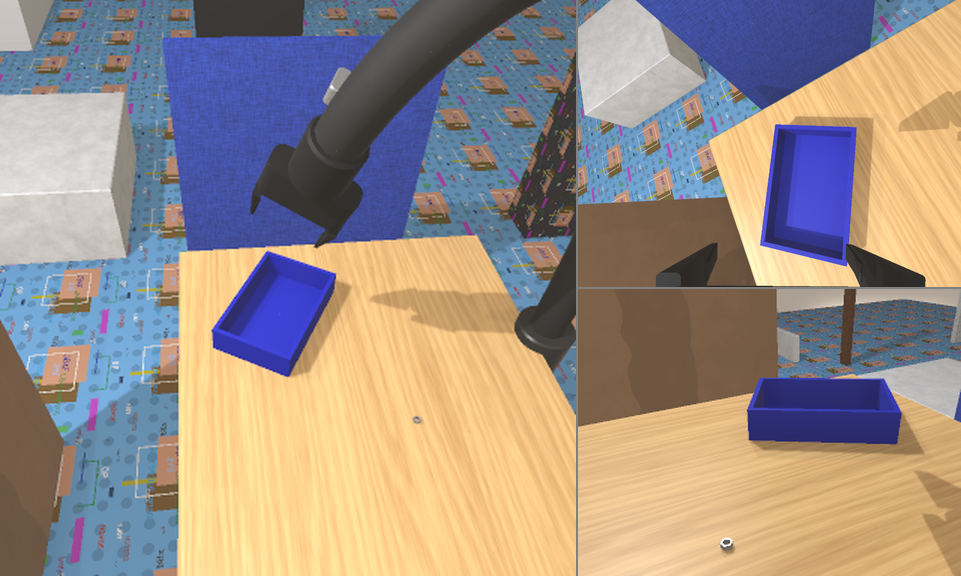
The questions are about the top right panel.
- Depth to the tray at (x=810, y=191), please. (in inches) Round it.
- 15 in
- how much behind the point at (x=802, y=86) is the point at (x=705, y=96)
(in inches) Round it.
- 8 in
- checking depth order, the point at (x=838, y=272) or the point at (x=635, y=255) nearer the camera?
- The point at (x=838, y=272)
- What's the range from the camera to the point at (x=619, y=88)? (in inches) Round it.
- 45 in
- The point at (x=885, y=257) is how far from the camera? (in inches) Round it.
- 13 in
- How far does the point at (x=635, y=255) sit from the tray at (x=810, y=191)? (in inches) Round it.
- 20 in
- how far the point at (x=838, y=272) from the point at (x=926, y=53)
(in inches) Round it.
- 14 in
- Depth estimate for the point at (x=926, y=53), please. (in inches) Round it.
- 14 in
